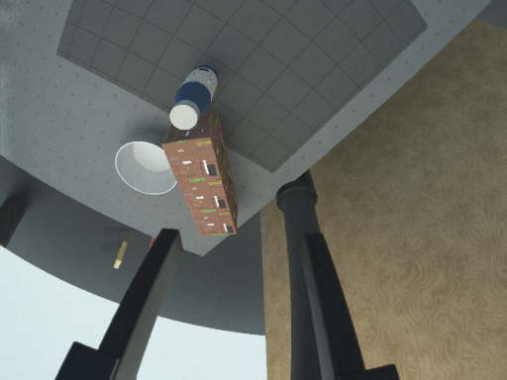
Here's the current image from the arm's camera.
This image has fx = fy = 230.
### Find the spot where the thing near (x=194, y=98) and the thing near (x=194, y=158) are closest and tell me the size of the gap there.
3.5 cm

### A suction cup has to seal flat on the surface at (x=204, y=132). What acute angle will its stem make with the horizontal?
0 deg

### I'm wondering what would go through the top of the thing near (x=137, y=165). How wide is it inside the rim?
11.7 cm

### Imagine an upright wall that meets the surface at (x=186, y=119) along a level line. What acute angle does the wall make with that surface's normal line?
0 deg

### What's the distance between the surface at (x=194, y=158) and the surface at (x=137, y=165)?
17.6 cm

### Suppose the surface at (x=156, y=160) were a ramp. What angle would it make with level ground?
0 deg

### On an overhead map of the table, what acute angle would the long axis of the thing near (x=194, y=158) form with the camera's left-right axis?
84 deg

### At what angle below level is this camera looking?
45 deg

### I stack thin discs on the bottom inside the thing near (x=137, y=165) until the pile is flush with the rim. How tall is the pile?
4.8 cm

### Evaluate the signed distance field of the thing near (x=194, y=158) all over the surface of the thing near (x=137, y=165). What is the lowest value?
0.5 cm

